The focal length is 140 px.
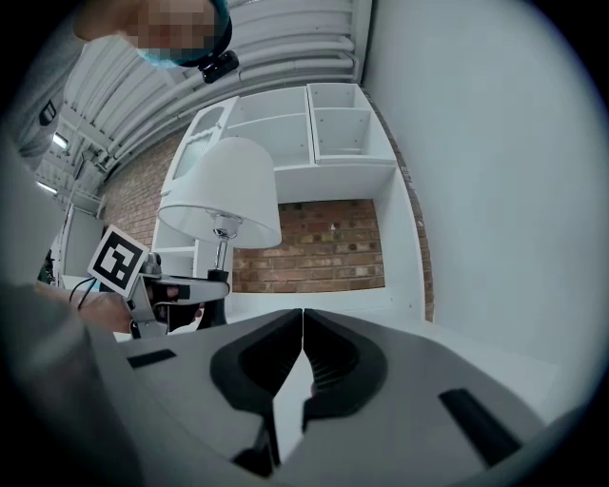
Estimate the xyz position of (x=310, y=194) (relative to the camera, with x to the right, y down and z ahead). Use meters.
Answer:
(0.024, -0.211, 0.619)

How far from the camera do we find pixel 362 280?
64.3 centimetres

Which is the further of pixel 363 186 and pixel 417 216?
pixel 417 216

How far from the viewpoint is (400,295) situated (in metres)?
0.456

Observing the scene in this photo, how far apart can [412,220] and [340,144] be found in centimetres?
56.0

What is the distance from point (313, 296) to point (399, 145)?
109.5 cm

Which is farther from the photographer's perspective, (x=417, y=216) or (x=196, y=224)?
(x=417, y=216)

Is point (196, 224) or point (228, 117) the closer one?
point (196, 224)

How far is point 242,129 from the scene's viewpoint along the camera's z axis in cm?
55.0

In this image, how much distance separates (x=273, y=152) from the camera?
722 mm

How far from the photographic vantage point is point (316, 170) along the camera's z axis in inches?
18.04

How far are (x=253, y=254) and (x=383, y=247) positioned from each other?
0.622m

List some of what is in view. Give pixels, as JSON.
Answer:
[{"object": "lamp", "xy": [220, 195]}]

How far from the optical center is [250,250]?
0.716 metres

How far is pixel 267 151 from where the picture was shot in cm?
71.1

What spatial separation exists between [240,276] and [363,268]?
2.026 feet

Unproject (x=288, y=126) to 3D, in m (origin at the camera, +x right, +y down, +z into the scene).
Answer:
(-0.077, -0.540, 0.568)

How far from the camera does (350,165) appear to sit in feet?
1.420
